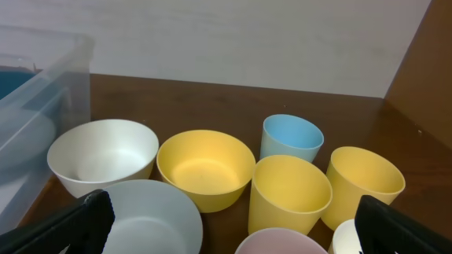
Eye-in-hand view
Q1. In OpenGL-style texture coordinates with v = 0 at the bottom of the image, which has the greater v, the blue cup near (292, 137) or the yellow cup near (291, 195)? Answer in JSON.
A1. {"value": "the blue cup"}

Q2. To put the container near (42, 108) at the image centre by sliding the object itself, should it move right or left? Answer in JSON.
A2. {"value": "right"}

